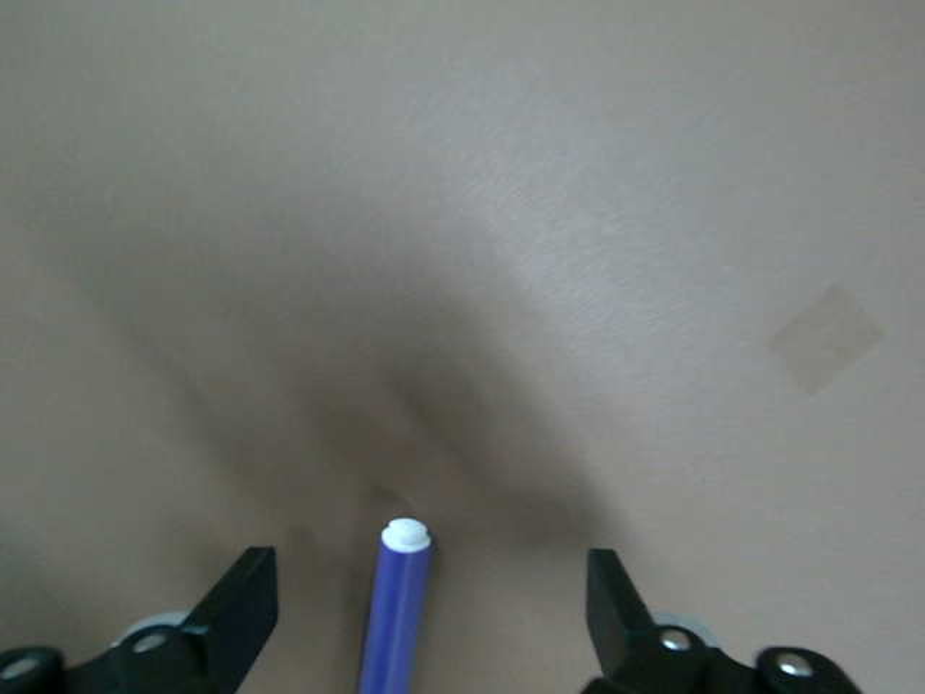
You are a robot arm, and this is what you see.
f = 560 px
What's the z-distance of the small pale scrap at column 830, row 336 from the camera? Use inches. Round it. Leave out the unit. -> 7
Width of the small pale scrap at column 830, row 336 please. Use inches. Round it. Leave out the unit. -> 1
